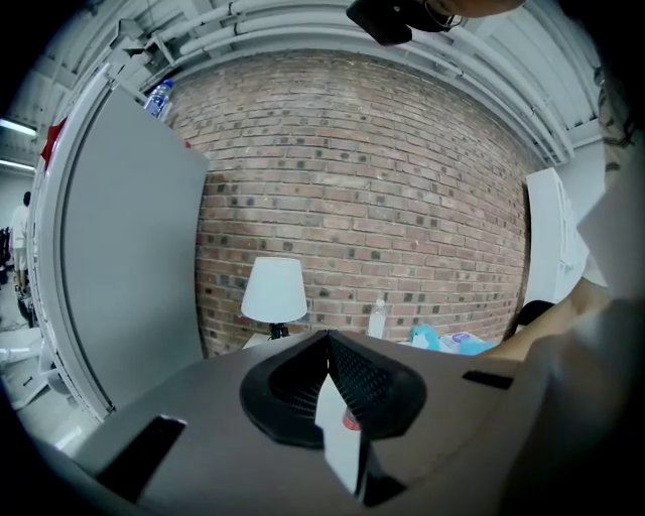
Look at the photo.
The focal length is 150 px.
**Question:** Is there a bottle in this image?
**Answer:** yes

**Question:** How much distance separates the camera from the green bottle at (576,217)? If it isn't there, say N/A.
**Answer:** N/A

